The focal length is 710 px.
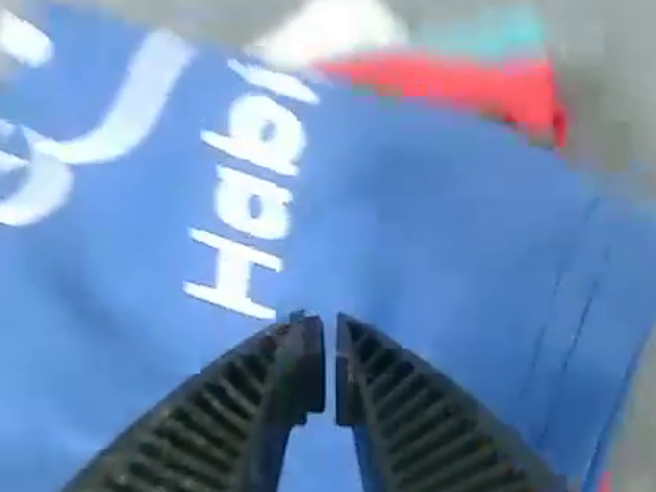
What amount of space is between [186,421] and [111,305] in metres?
0.120

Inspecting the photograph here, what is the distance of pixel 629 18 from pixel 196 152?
0.139 m

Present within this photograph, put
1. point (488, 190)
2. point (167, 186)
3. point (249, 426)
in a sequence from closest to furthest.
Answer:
point (249, 426) → point (488, 190) → point (167, 186)

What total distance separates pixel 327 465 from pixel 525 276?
0.266ft

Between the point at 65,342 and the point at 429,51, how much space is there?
0.142 metres

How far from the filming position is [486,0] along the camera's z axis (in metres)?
0.222

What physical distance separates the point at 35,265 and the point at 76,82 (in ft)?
0.182

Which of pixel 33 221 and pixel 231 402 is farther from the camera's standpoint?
pixel 33 221

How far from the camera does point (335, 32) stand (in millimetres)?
228

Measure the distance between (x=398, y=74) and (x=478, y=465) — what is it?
13.4cm

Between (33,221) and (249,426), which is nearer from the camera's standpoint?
(249,426)

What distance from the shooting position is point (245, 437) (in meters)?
0.101

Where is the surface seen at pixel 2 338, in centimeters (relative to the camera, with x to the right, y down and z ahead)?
(-9.7, 2.8, 22.2)

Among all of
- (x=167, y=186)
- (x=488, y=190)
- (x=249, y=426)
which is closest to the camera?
(x=249, y=426)

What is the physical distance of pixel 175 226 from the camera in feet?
0.697

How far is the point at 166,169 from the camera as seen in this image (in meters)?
0.212

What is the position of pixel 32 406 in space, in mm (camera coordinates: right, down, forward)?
(-88, 48, 221)

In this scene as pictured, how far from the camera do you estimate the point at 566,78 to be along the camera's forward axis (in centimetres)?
22.3

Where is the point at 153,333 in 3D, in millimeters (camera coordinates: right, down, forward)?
(-51, 26, 214)

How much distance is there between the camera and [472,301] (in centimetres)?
19.3

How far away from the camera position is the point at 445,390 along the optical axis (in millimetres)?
111

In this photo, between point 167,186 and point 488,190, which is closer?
point 488,190

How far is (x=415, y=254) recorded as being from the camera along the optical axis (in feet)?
0.638
